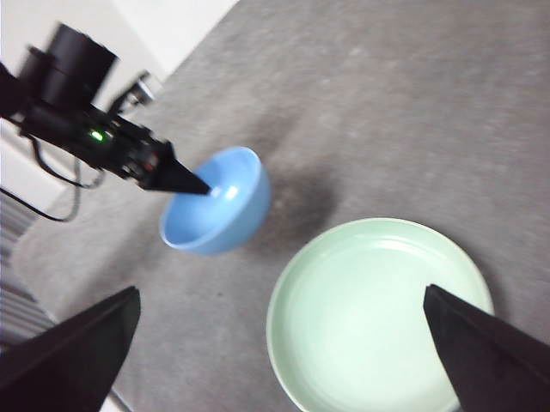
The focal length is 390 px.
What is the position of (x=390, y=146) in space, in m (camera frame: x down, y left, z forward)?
(-0.071, -0.132, 0.471)

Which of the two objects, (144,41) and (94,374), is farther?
(144,41)

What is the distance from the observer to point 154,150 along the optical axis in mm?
406

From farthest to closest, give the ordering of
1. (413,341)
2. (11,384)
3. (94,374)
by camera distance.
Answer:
(413,341)
(94,374)
(11,384)

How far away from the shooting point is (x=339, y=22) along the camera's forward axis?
671 mm

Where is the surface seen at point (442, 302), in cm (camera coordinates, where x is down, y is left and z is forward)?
(2.7, -4.5, 10.9)

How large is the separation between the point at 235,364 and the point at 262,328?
44 mm

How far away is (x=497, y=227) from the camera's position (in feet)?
1.194

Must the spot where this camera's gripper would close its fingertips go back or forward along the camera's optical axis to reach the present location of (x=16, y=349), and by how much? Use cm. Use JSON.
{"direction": "back", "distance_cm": 3.9}

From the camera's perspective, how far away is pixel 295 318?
38.9 centimetres

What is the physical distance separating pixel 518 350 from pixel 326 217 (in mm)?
372

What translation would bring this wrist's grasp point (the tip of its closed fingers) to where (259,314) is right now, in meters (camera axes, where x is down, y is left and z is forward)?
(0.090, 0.025, 0.297)

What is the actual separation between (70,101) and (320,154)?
0.292 metres

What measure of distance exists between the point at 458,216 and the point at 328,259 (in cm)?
13.6

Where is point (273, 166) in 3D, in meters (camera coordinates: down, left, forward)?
(-0.055, 0.011, 0.542)

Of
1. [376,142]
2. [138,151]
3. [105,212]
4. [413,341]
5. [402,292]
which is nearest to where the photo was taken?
[413,341]

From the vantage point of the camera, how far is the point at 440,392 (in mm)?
304

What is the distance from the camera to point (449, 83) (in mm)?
487

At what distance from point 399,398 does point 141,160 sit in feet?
1.076

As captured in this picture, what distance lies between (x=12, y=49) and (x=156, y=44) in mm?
444

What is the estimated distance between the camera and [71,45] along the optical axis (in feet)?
1.163

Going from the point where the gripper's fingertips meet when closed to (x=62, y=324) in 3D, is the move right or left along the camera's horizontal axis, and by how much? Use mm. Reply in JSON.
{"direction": "left", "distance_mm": 55}

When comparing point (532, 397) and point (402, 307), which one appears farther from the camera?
point (402, 307)

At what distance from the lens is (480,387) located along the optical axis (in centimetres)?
9.4

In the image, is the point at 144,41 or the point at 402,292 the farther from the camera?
the point at 144,41

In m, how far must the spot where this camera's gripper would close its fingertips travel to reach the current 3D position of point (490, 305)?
0.261

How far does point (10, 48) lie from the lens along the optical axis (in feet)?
3.691
